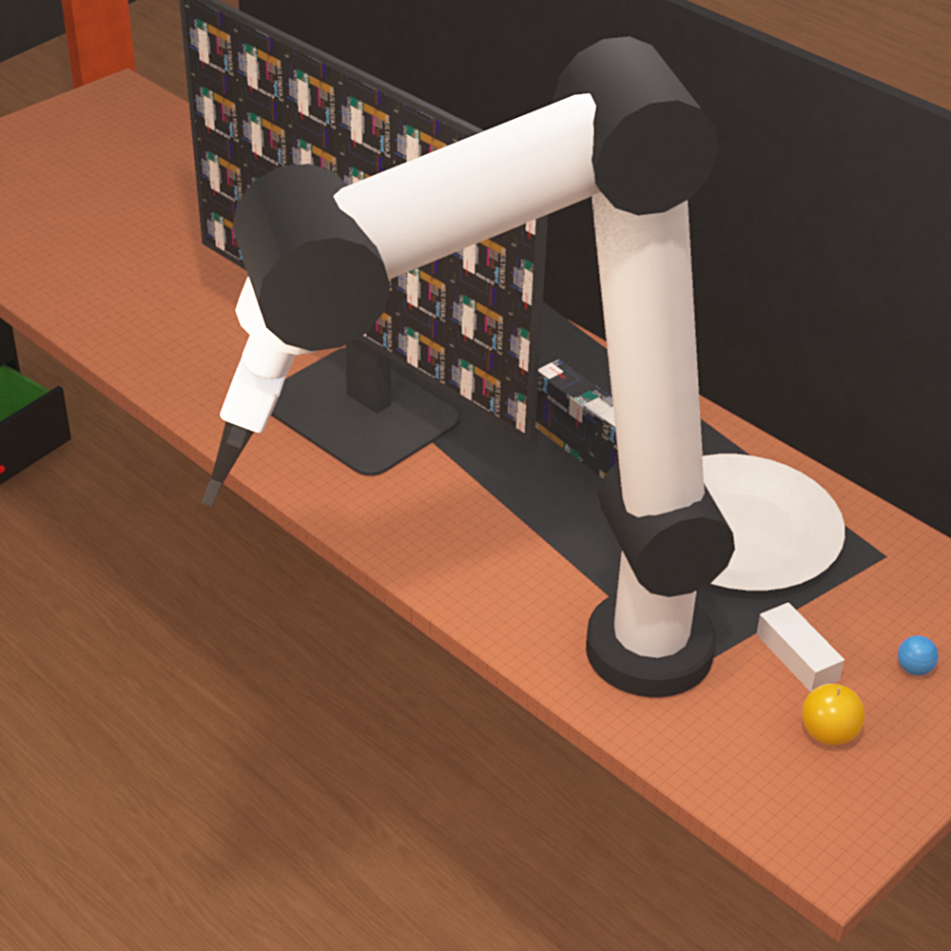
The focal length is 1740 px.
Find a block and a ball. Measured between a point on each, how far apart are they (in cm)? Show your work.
Block: at (800, 647), depth: about 185.9 cm
Ball: at (918, 655), depth: about 184.6 cm
Difference across the image: about 12.3 cm
Depth difference = 185.9 - 184.6 = 1.3 cm
Distance = sqrt(difference across the image^2 + depth difference^2) = sqrt(12.3^2 + 1.3^2) = 12.4 cm
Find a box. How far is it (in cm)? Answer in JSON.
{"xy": [577, 417], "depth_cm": 210.1}
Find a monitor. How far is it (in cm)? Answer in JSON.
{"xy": [430, 308], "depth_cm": 198.5}
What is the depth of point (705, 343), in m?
2.561
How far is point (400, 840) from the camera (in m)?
2.608
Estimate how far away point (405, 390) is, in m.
2.222
